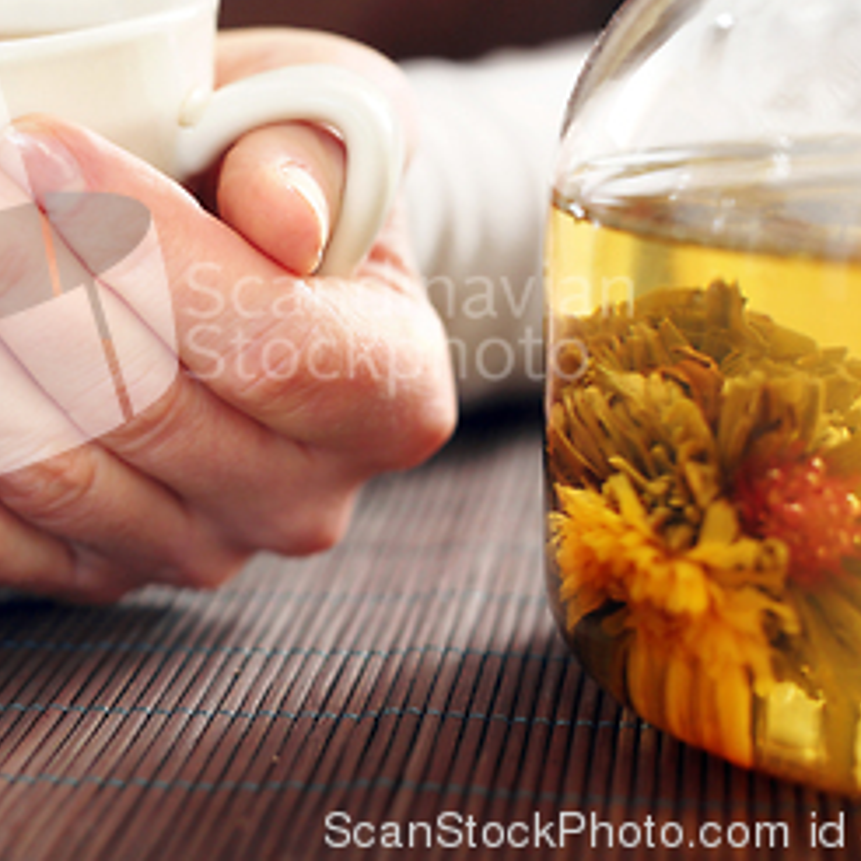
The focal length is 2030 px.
1. How broad is the cup handle in meters? Round it.
0.03 m
2. Is the cup handle nearer the camera than the yellow tea flower, or is it the reverse?
The yellow tea flower
3. how far is it the cup handle seen at x=313, y=106 to the yellow tea flower seen at x=736, y=516
Answer in meters. Round it.
0.09 m
